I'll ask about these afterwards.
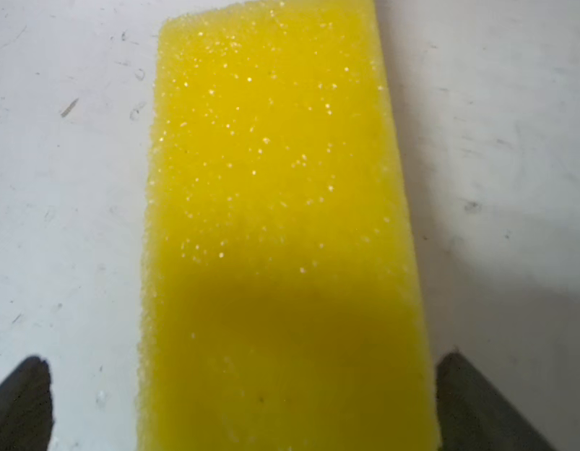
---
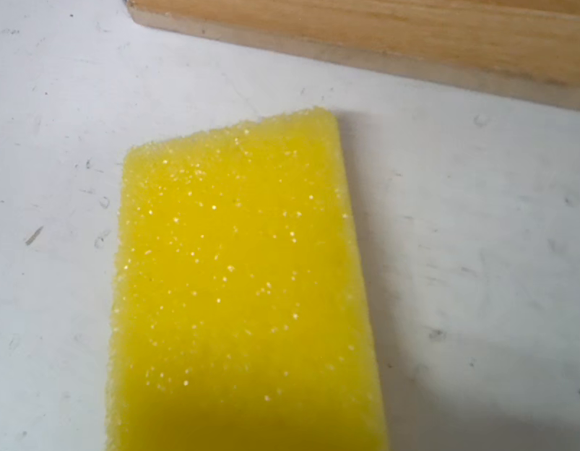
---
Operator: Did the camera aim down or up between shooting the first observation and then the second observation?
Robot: up
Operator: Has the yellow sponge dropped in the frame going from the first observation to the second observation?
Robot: yes
